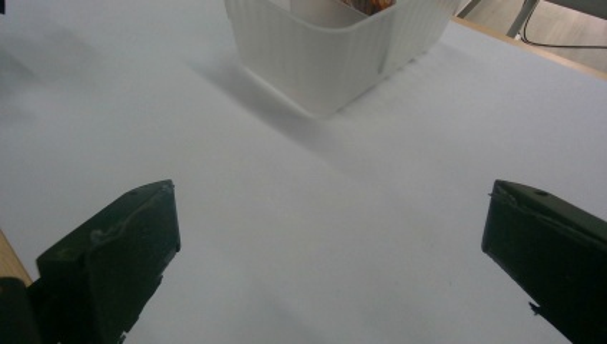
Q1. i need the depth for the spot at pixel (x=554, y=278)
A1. 6.7 centimetres

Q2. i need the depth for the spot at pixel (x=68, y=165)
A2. 24.8 centimetres

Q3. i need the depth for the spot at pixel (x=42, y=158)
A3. 25.1 centimetres

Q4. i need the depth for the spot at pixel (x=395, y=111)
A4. 30.1 centimetres

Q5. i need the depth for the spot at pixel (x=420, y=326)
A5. 19.0 centimetres

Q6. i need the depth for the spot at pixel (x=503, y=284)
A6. 20.5 centimetres

